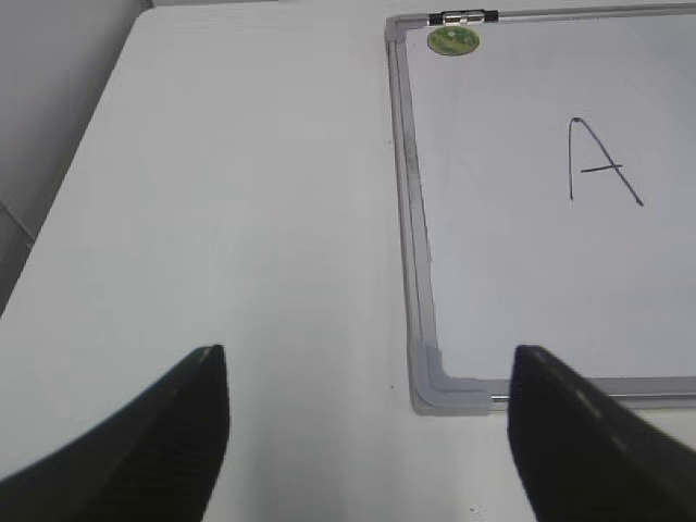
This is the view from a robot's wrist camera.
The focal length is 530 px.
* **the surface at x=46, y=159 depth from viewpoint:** 53cm
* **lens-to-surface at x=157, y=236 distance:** 43cm
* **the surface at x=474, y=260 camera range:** 40cm
